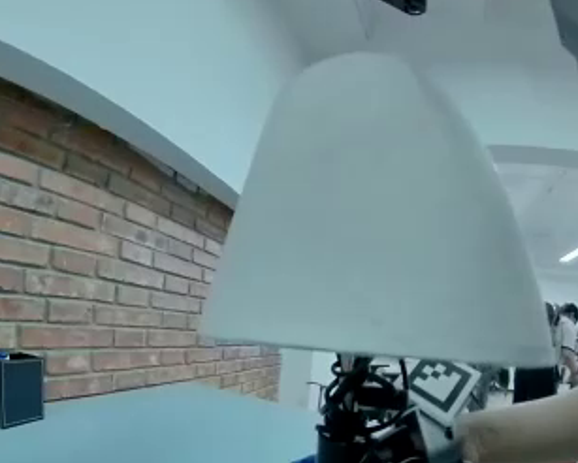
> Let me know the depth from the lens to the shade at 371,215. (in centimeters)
~11.7 centimeters
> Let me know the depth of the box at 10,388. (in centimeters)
~26.4 centimeters
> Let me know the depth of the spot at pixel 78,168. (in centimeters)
~60.0 centimeters
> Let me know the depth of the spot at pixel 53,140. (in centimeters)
~54.7 centimeters
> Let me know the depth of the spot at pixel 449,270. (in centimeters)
~9.9 centimeters
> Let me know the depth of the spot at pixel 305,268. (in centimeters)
~11.4 centimeters
